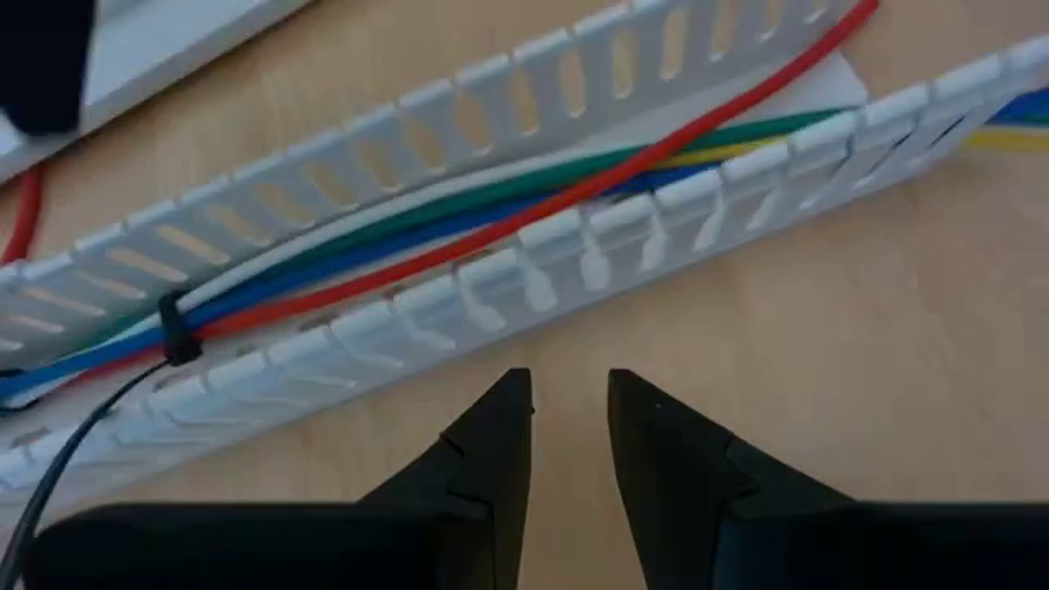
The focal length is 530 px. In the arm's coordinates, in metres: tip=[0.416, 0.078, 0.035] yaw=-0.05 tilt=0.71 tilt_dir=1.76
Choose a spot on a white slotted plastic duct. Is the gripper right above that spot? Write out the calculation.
White slotted plastic duct: pixel (541, 261)
Where the gripper would land: (591, 412)
Error right in the image ≈ -0.005 m
Error up in the image ≈ 0.024 m
Image right, in the arm's axes = (cos(yaw), sin(yaw)) = (cos(-0.05), sin(-0.05)) = (0.999, -0.050)
Image up, in the arm's axes = (-sin(yaw), cos(yaw)) = (0.050, 0.999)
Move = error right · image right + error up · image up = -0.005 · (0.999, -0.050) + 0.024 · (0.050, 0.999) = (-0.004, 0.024) m
Goal = tip + move = (0.416, 0.078) + (-0.004, 0.024) = (0.412, 0.102) m
Distance to move = √((-0.004)² + 0.024²) = 0.024 m
Lined up (within 0.02 m)? 0.024 ≥ 0.02, so no
